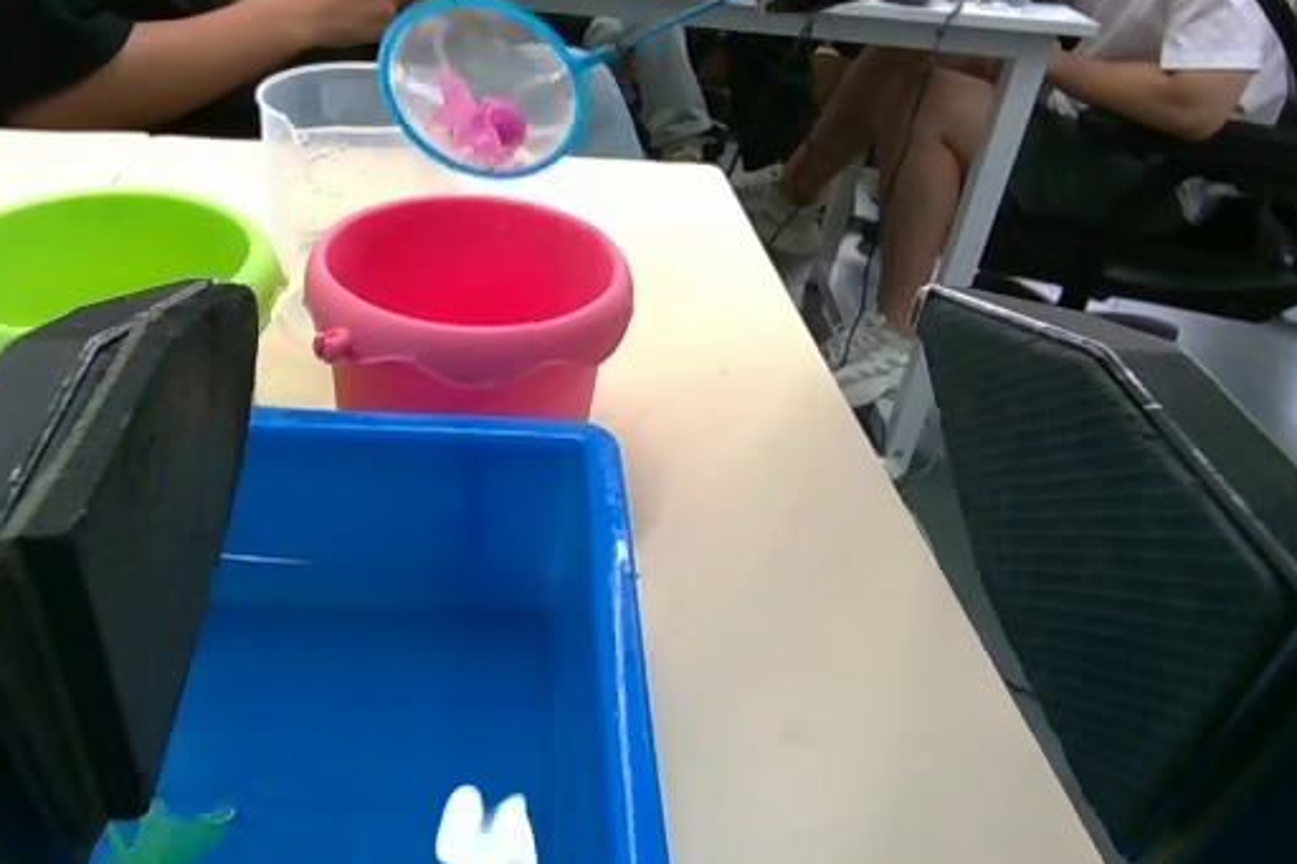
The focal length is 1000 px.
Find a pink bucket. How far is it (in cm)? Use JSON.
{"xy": [469, 292], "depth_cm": 39.8}
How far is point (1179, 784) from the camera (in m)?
0.07
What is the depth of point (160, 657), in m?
0.07
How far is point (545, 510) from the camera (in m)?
0.29
